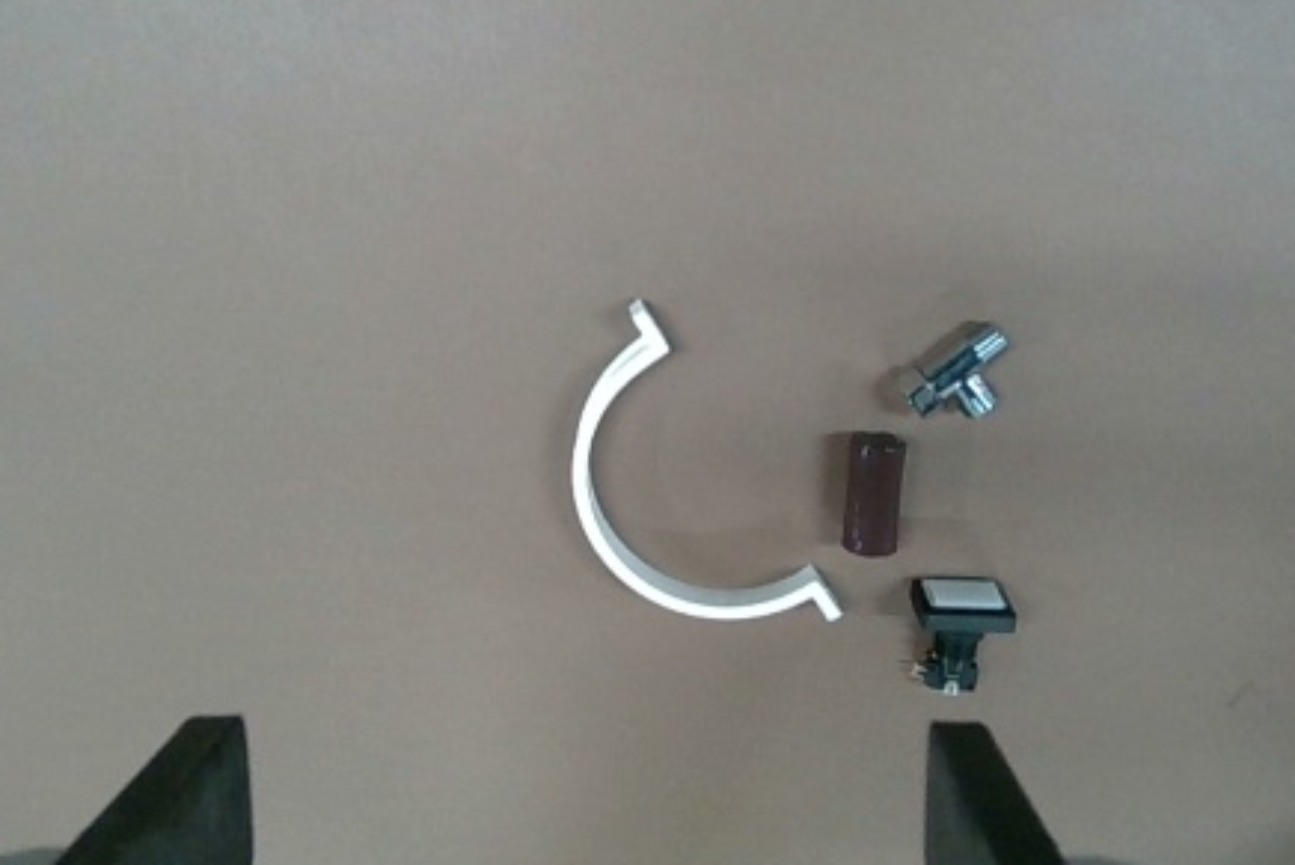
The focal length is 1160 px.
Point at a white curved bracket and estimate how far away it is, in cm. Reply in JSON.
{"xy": [714, 604], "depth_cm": 61.5}
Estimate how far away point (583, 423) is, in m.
0.60
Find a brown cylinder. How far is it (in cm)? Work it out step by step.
Location: (871, 515)
Opposite edges: (867, 555), (879, 431)
Size in the image = √((879 - 867)² + (555 - 431)²) = 125 px
Physical size ≈ 6.6 cm
Depth = focal length × physical size / size in the image = 1160 × 6.6 / 125 = 61.2 cm
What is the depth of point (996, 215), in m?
0.59
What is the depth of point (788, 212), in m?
0.59
